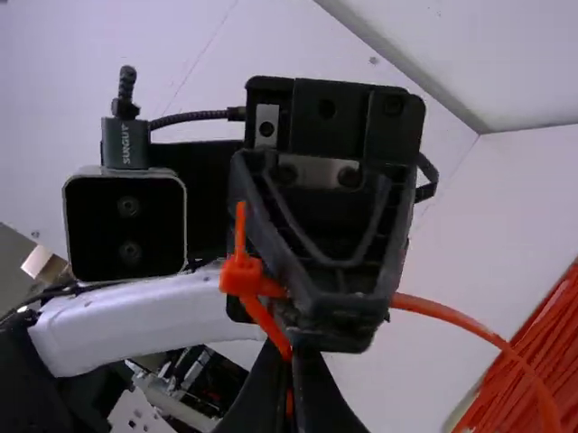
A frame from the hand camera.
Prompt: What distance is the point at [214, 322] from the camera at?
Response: About 24.4 centimeters

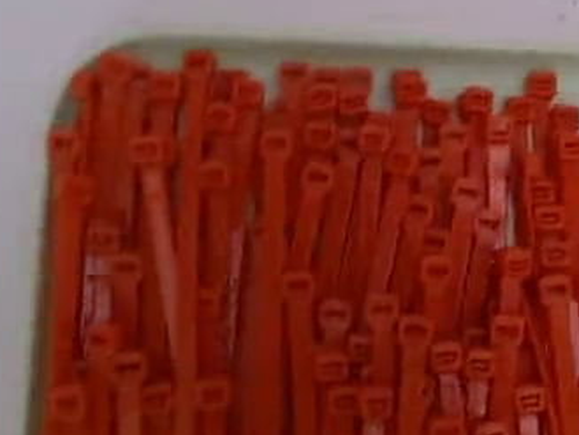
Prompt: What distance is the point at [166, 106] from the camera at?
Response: About 21.2 centimeters

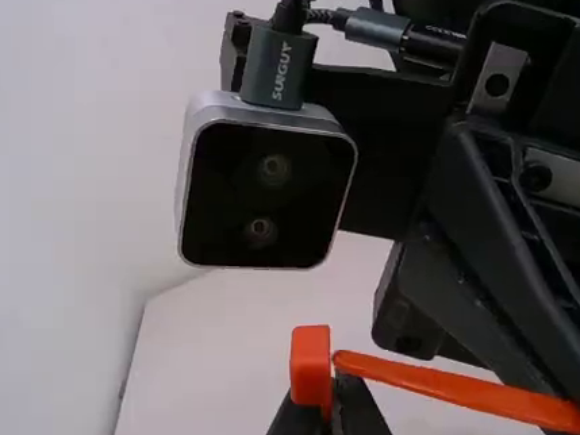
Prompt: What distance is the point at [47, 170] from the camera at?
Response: About 86.9 centimeters

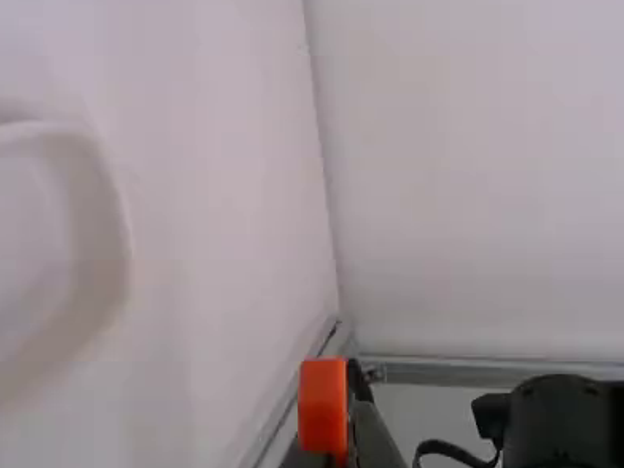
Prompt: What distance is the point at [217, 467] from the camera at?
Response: About 61.7 centimeters

